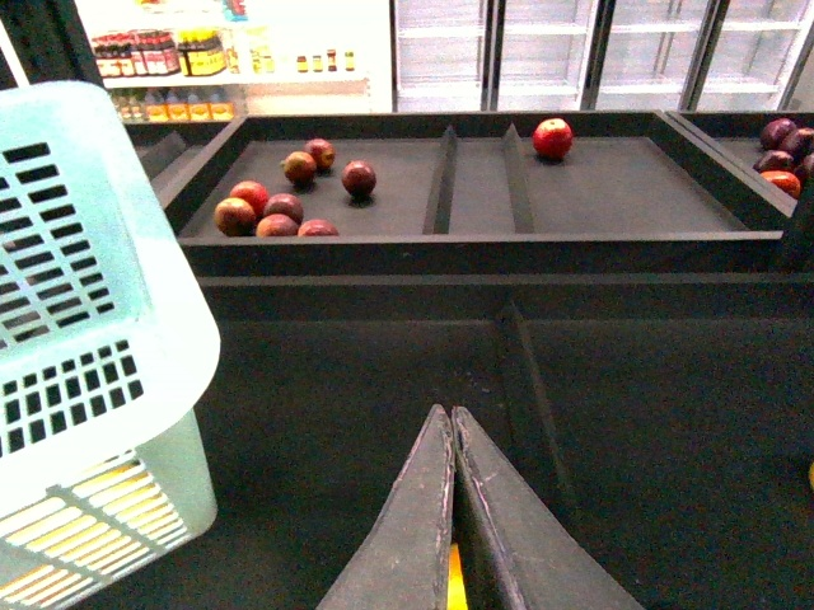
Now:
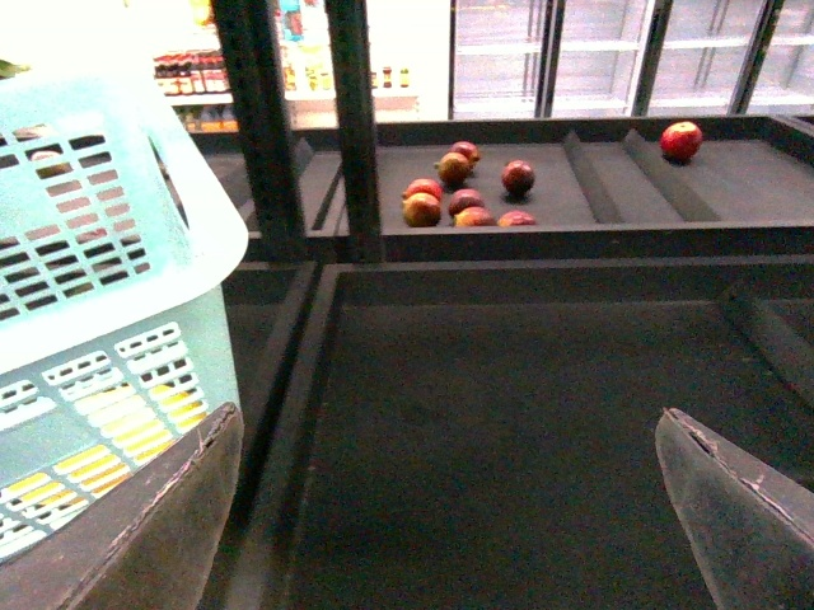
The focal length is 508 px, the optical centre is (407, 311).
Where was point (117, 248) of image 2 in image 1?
[80, 294]
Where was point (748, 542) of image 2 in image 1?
on the gripper
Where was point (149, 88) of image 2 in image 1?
[107, 116]
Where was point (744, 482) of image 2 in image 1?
on the gripper
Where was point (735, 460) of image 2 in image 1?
on the gripper
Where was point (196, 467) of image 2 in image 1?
on the gripper
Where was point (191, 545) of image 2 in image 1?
on the gripper
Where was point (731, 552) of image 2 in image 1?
on the gripper
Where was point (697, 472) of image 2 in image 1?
on the gripper
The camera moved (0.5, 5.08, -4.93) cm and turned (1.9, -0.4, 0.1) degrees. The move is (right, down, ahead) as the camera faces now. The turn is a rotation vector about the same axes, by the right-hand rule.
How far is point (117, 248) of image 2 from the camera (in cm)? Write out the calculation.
Match in image 1: (80, 294)
Lens distortion: small
With the camera's turn undone = (80, 294) rotated by (-1.9, 0.4, -0.1) degrees = (85, 311)
Shift in y = 311 - 248 = 63 px
Pixels from centre = 311 - 311 = 0 px
Depth = (focal length × move down - pixels from centre × move ahead) / shift = (508 × 5.08 - 0 × (-4.93)) / 63 = (2580.64 - 0) / 63 = 2580.64 / 63 = 41.0 cm
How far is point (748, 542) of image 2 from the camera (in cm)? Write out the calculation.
Match in image 1: it moves with the camera, so can't triangulate
Depth ≈ 7.7 cm
